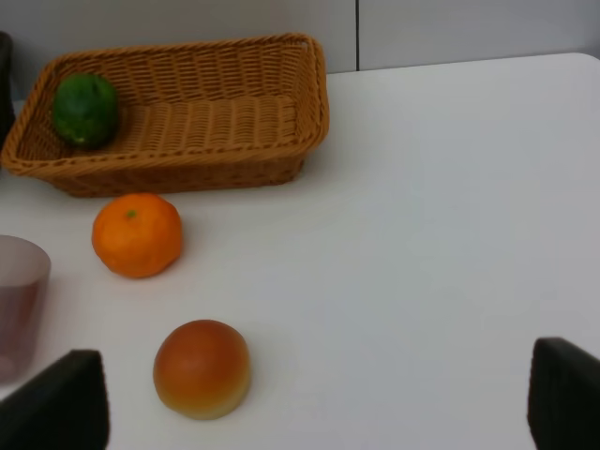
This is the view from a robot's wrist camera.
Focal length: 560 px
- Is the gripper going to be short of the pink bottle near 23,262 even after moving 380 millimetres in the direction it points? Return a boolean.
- False
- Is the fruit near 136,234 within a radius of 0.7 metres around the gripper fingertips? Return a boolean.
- True
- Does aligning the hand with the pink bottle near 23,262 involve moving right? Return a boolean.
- False
